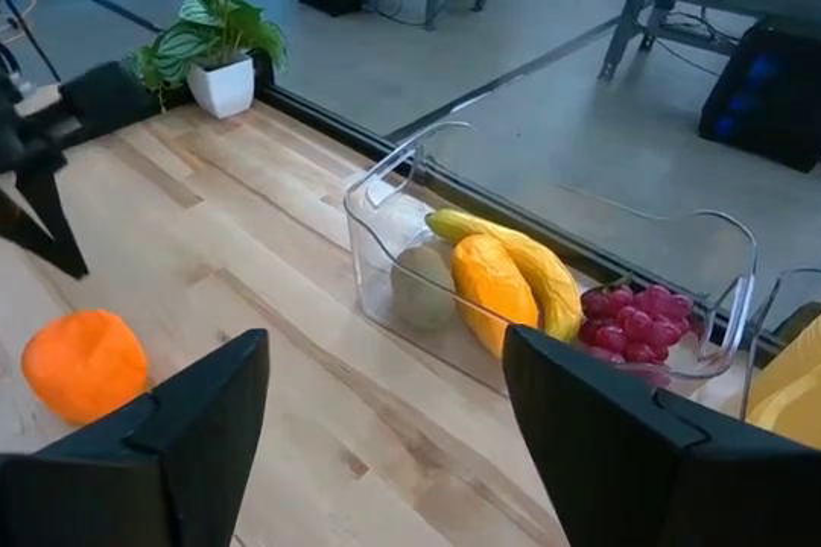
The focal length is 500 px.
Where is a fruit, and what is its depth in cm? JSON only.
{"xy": [421, 303], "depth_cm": 37.8}
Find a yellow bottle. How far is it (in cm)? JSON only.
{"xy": [794, 401], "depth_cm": 24.4}
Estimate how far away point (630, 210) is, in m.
1.822
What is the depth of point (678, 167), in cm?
211.6
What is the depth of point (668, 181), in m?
2.046
